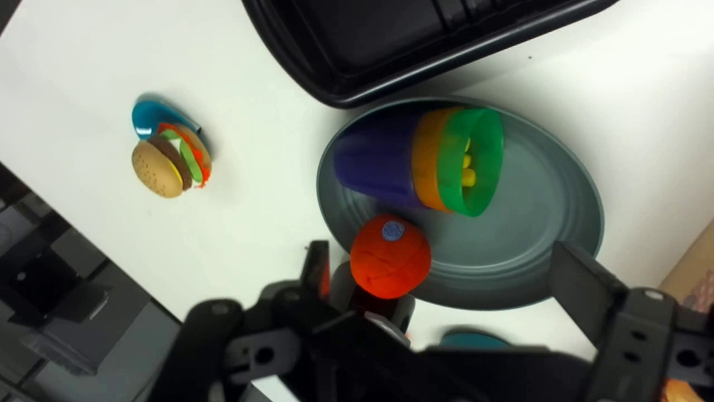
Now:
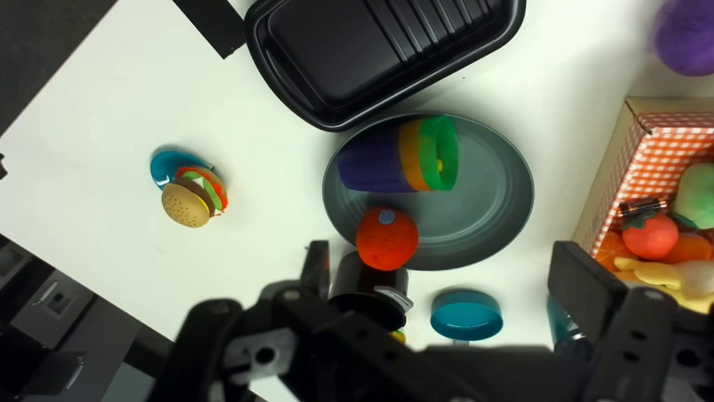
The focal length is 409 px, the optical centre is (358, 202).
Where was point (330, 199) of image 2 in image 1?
[327, 194]
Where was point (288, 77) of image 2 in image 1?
[284, 24]
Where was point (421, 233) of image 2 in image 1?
[437, 258]
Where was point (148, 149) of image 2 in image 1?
[129, 96]
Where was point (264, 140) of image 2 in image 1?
[258, 106]
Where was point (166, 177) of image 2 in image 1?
[149, 130]
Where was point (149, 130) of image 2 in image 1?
[130, 72]
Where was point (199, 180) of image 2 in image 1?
[177, 142]
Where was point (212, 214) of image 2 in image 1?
[188, 185]
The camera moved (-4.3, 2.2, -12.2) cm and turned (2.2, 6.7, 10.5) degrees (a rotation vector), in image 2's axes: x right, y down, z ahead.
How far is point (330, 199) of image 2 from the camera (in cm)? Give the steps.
In image 1: (327, 194)
Lens distortion: small
With the camera's turn undone = (327, 194) rotated by (-2.2, -6.7, -10.5) degrees = (279, 220)
Disparity in x = 279 − 330 = -51 px
Pixels from centre = 279 − 358 = -79 px
Depth = (focal length × move right − pixels from centre × move ahead) ÷ disparity = (409 × (-4.3) − (-79) × (-12.2)) ÷ (-51) = (-1758.7 − 963.8) ÷ (-51) = -2722.5 ÷ (-51) = 53.4 cm
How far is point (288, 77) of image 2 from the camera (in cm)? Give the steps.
In image 1: (284, 24)
Lens distortion: small
With the camera's turn undone = (284, 24) rotated by (-2.2, -6.7, -10.5) degrees = (204, 58)
Disparity in x = 204 − 288 = -84 px
Pixels from centre = 204 − 358 = -154 px
Depth = (focal length × move right − pixels from centre × move ahead) ÷ disparity = (409 × (-4.3) − (-154) × (-12.2)) ÷ (-84) = (-1758.7 − 1878.8) ÷ (-84) = -3637.5 ÷ (-84) = 43.3 cm
